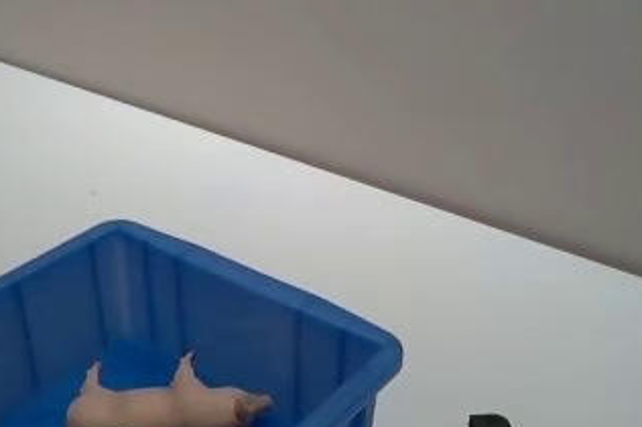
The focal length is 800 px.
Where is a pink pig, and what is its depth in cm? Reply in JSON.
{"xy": [183, 415], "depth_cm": 36.2}
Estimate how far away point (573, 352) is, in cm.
44.4
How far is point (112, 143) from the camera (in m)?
0.667
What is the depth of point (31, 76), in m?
0.783
